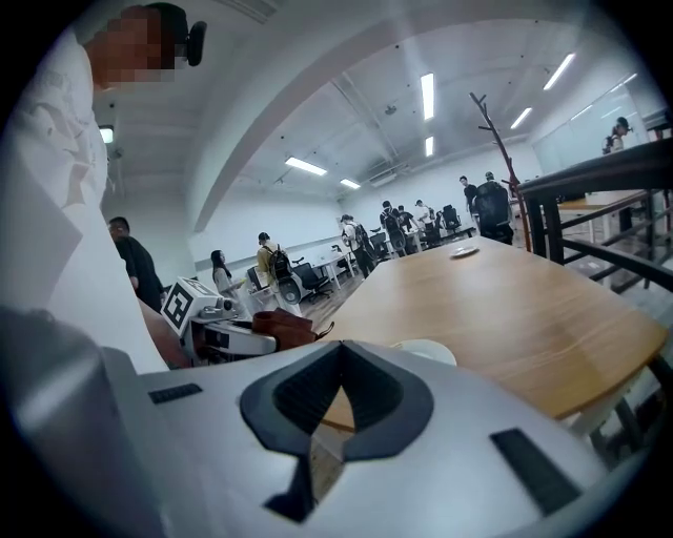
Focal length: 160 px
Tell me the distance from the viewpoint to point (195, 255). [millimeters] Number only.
2208
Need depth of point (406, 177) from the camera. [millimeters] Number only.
4672
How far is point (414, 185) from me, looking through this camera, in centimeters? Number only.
463
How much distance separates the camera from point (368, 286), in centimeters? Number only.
84
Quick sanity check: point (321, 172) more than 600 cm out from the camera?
no
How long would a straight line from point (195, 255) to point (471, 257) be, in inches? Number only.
139
